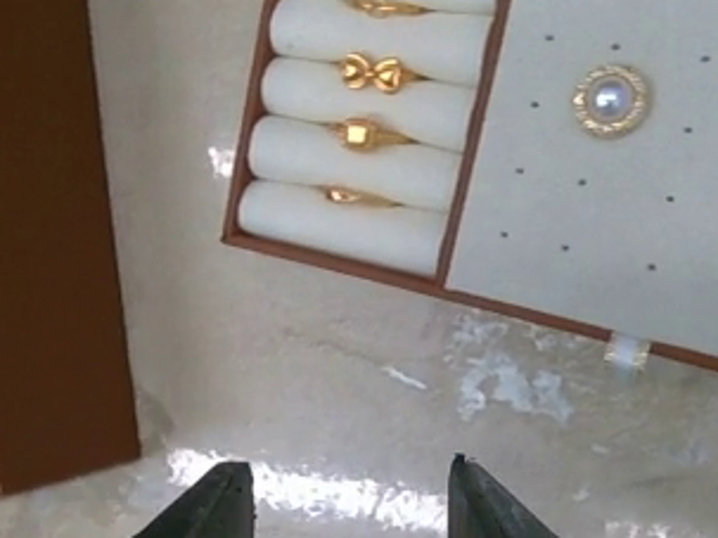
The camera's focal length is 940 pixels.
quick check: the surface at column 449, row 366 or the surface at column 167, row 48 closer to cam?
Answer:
The surface at column 449, row 366 is closest.
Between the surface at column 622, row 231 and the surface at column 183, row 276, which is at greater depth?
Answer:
The surface at column 183, row 276 is deeper.
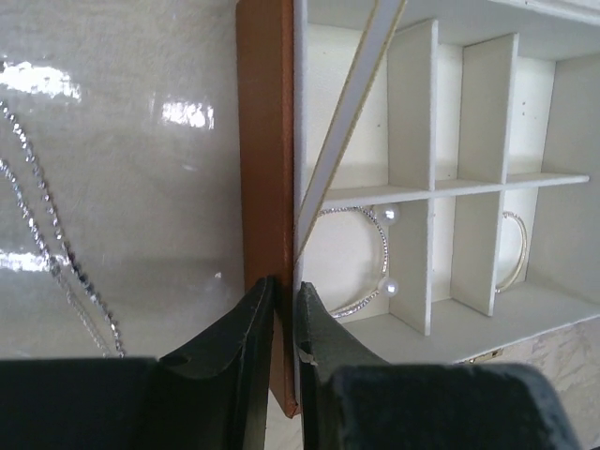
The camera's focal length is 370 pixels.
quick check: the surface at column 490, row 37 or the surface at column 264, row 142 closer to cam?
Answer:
The surface at column 264, row 142 is closest.
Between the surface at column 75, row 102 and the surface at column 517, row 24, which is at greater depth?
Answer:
The surface at column 517, row 24 is deeper.
